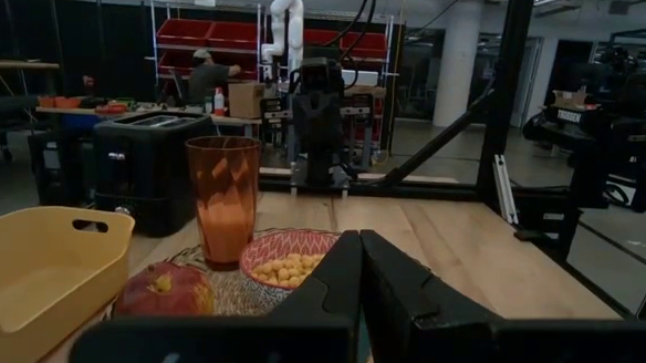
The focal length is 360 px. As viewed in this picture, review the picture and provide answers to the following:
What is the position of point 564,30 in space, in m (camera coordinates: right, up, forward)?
(3.516, 2.196, 5.103)

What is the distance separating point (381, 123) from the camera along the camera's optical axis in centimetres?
479.4

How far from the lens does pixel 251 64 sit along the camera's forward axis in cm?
460.5

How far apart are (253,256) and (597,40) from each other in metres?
6.507

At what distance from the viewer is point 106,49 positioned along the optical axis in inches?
168.84

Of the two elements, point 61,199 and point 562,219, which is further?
point 61,199

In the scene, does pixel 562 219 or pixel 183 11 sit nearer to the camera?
pixel 562 219

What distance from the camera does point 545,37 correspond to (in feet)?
16.949

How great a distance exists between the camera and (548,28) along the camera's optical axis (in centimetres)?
513.8

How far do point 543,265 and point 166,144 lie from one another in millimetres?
586

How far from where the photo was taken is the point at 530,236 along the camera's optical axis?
0.599 meters

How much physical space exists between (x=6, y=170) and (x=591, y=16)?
740.7cm

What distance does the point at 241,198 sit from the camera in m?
0.437

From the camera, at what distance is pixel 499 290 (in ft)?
1.474

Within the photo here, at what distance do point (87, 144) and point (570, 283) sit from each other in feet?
10.402

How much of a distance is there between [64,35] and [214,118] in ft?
8.916

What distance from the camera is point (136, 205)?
1.742 ft

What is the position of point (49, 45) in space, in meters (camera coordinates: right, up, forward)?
(-3.073, 1.522, 4.088)

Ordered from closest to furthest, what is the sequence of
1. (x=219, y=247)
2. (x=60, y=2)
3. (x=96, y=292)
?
(x=96, y=292) → (x=219, y=247) → (x=60, y=2)

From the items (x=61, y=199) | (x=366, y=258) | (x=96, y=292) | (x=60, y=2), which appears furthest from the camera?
(x=60, y=2)

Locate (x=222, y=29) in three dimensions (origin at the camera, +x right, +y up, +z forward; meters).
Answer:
(-1.260, 1.918, 4.563)

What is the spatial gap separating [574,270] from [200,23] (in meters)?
4.978

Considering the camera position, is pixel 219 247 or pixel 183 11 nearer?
pixel 219 247
